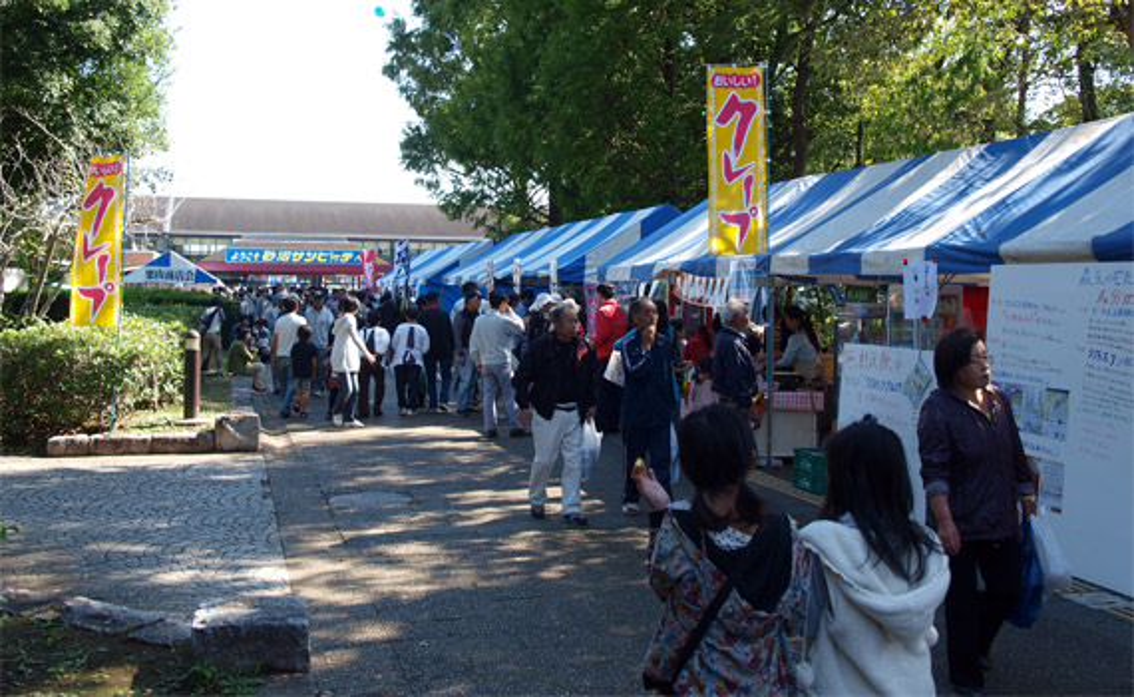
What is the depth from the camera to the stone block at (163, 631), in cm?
527.3
